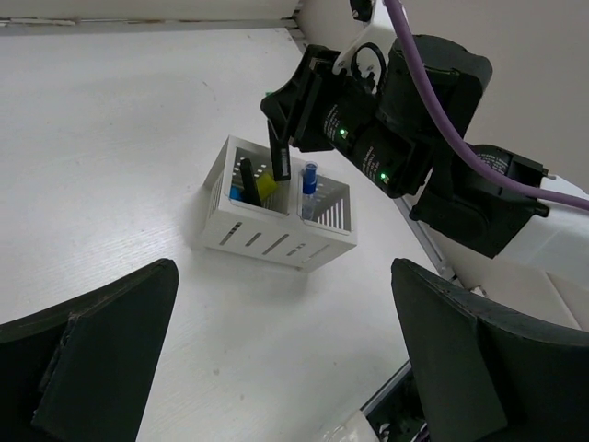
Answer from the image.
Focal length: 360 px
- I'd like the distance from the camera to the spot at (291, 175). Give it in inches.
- about 18.1 inches
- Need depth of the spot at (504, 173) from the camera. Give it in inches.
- about 10.7 inches
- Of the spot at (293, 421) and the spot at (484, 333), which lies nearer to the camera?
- the spot at (484, 333)
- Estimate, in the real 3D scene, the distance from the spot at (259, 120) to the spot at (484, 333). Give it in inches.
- about 24.2 inches
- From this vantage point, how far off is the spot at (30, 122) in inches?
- about 18.1 inches
